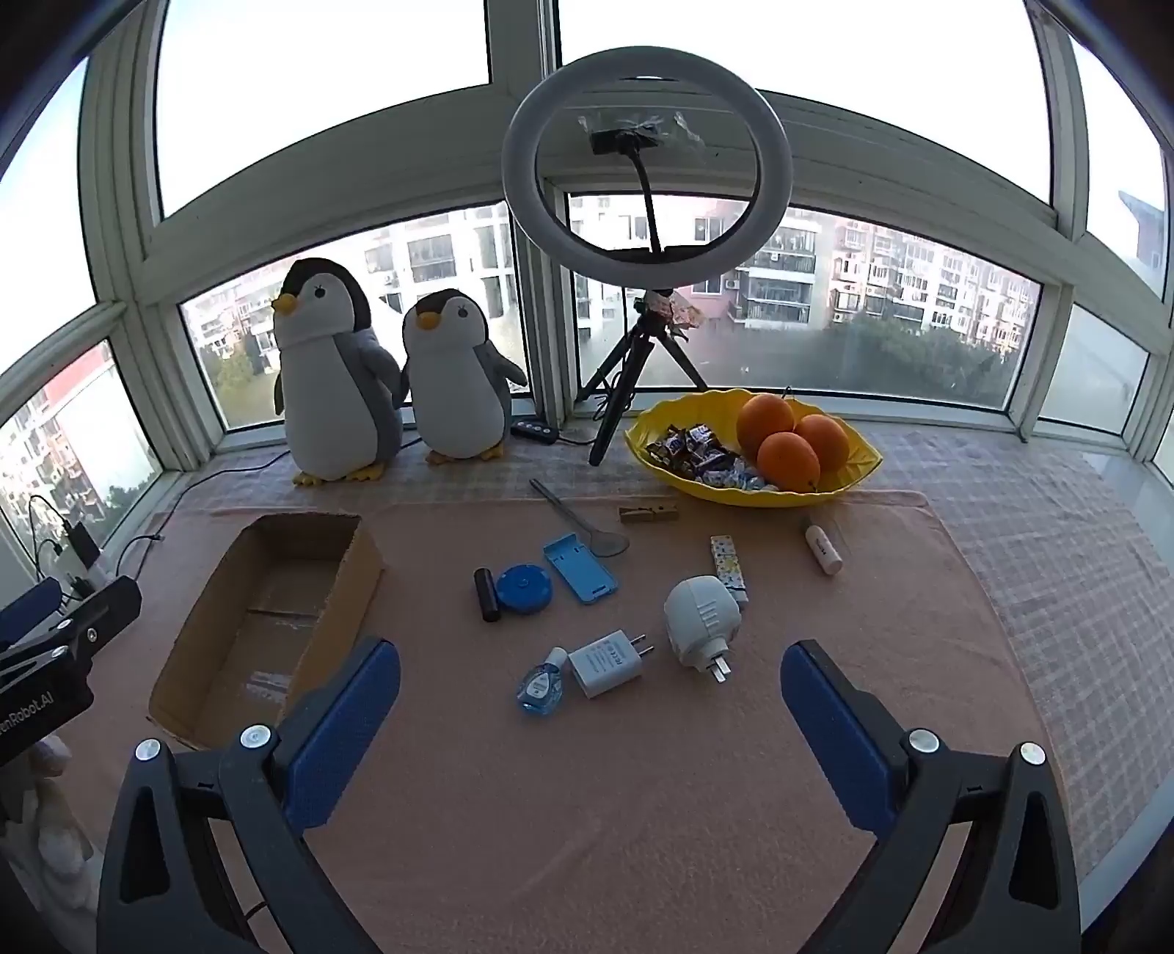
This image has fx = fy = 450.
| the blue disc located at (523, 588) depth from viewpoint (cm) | 40 |
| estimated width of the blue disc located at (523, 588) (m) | 0.05 |
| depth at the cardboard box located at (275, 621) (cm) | 38 |
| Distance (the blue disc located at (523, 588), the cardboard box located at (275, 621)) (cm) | 27 |
